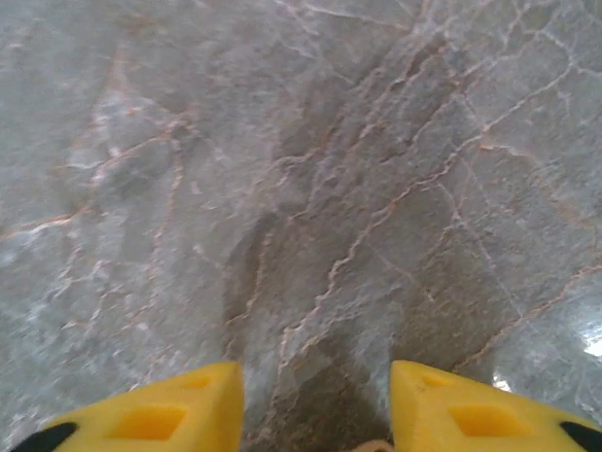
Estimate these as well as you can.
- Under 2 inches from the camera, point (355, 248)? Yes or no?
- No
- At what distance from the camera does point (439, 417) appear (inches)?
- 2.6 inches
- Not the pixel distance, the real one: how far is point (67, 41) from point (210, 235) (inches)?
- 2.0 inches
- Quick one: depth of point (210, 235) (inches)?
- 3.6 inches
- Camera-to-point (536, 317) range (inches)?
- 3.2 inches
